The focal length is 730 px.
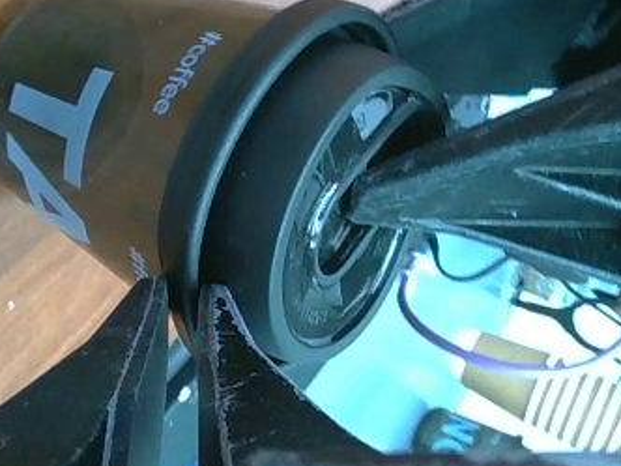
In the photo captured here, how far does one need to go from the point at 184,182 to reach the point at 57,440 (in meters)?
0.072

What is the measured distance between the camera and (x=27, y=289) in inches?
9.27

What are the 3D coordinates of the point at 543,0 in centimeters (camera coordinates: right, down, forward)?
(5.8, -5.9, 18.7)

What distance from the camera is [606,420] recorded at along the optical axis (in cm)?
79.1

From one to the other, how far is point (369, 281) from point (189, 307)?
57mm

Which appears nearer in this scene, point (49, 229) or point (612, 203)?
point (612, 203)

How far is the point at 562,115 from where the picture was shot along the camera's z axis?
0.155 m

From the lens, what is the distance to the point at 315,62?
145 millimetres

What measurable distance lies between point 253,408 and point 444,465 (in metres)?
0.051

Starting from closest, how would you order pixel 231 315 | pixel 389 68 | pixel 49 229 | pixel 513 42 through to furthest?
1. pixel 231 315
2. pixel 389 68
3. pixel 513 42
4. pixel 49 229

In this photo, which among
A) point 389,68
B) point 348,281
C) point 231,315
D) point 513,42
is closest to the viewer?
point 231,315

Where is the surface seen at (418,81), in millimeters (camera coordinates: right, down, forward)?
(23, -33, 162)

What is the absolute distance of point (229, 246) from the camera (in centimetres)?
14.0

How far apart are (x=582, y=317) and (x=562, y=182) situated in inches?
39.40

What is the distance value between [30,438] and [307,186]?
84mm

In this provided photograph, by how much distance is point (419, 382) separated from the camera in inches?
29.96

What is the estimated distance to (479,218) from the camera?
0.178 meters

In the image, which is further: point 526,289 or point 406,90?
point 526,289

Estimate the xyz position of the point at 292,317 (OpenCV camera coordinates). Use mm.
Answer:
(-4, 17, 154)

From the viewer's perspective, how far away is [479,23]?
18.9 centimetres

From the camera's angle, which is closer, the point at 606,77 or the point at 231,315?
the point at 231,315

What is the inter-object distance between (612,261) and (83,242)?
0.423 feet

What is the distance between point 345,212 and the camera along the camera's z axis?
166mm
